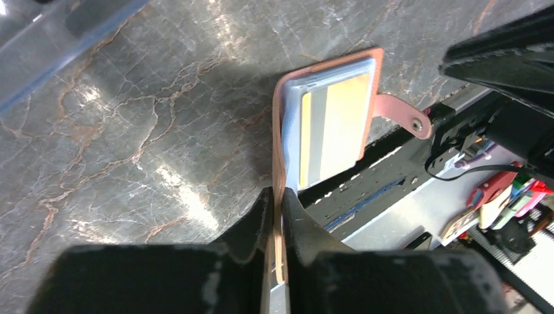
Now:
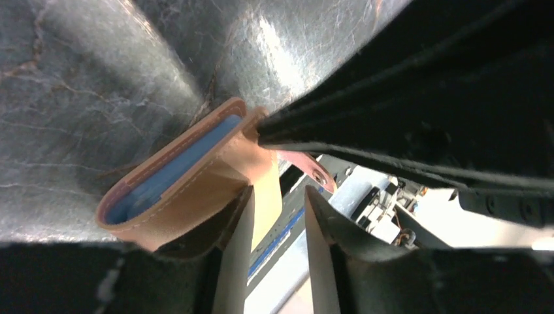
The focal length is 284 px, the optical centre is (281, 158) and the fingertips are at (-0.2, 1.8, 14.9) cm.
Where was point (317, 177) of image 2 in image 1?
[415, 123]
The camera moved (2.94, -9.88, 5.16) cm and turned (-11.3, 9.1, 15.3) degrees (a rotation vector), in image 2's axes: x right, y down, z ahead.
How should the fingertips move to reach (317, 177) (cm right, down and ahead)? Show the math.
In image 1: (415, 123)
Lens distortion: small
Corrected for the turn = (415, 123) rotated by (11.3, -9.1, -15.3) degrees = (348, 39)
Disparity in y = 39 − 177 = -138 px
Pixels from centre = 39 − 158 = -119 px
Depth = (focal length × move down − pixels from centre × move ahead) ÷ disparity = (284 × (-9.88) − (-119) × 5.16) ÷ (-138) = (-2805.92 − (-614.04)) ÷ (-138) = -2191.88 ÷ (-138) = 15.9 cm
Right of the camera = (x − centre x) × depth ÷ focal length = (317 − 281) × 15.9 ÷ 284 = 2.0 cm
Down from the camera = (y − centre y) × depth ÷ focal length = (177 − 158) × 15.9 ÷ 284 = 1.1 cm
Offset = (right, down, depth) − fingertips = (2.0, 1.1, 15.9) − (-0.2, 1.8, 14.9) = (2.2, -0.7, 1.0) cm
Between the fingers? maybe
